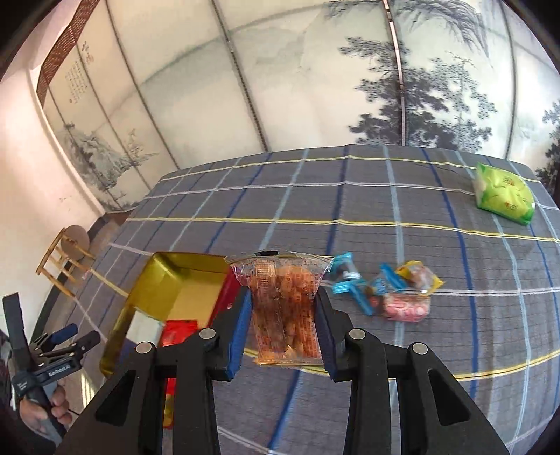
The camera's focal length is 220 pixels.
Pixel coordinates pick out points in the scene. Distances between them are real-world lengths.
[INFO] the point at (354, 349) → the point at (197, 321) length: 245 mm
[INFO] depth reading for the point at (255, 296): 114 mm
[INFO] sensor-to-point at (354, 349) distance: 71 mm
[INFO] the point at (232, 245) depth (from camera): 362 mm
[INFO] distance from camera to the point at (197, 321): 259 mm
[INFO] the point at (112, 276) distance to camera: 406 mm
[INFO] depth of the point at (276, 134): 710 mm
